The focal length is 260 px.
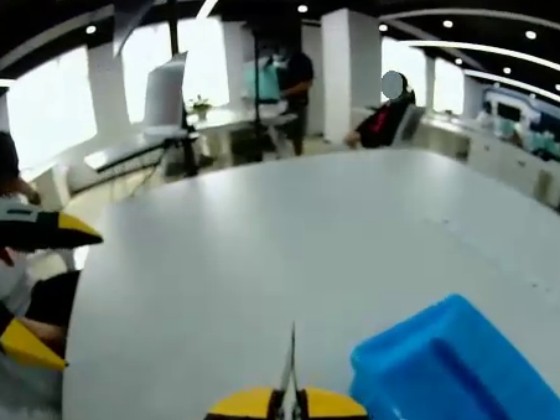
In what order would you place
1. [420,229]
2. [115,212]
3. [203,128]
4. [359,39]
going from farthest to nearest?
1. [359,39]
2. [203,128]
3. [115,212]
4. [420,229]

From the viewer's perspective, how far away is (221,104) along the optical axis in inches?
154.76

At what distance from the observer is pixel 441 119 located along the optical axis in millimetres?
3717

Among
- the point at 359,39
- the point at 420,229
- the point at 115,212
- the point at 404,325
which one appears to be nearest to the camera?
the point at 404,325

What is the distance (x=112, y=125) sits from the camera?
3219mm

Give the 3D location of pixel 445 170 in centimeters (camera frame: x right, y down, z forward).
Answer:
(51.5, -14.8, 70.9)

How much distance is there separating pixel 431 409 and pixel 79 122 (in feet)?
14.438

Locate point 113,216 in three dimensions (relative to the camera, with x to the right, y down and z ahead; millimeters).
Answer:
(-373, -2, 507)

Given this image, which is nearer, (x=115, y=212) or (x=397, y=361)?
(x=397, y=361)

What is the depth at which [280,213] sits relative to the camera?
449 mm

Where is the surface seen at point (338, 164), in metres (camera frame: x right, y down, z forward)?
(0.160, -0.130, 0.710)

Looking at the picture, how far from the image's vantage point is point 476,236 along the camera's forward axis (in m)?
0.369

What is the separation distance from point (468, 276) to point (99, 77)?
14.368ft

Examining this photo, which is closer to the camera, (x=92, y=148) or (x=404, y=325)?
(x=404, y=325)

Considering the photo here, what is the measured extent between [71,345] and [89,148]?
162.13 inches

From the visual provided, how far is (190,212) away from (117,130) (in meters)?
3.819

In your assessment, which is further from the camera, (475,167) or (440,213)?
(475,167)

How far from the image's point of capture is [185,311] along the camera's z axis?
0.835 ft

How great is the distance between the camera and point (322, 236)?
37.9cm

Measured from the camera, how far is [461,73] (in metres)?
4.381

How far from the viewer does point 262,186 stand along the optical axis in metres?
0.573

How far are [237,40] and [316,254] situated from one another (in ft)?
14.222

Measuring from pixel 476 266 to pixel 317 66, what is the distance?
4.440 meters
